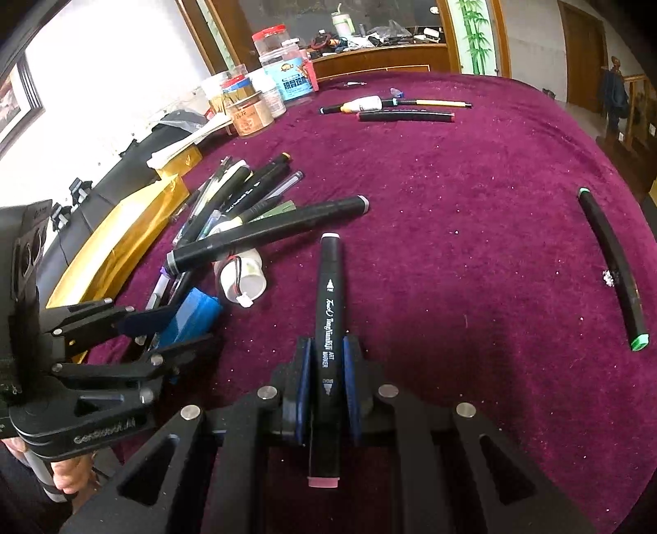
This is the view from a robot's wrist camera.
Range to the spot at pixel (182, 218) in cm? -> 29.3
Camera distance of the spot at pixel (389, 415) in cm? -> 6.7
Can you see whether the spot at pixel (199, 375) or the spot at pixel (451, 351) is farther from the camera? -> spot at pixel (199, 375)
How much distance separates the camera from the spot at pixel (182, 103) in cm? -> 127.0
How far is the spot at pixel (506, 356) from me, looking through this camera in cm? -> 9.6
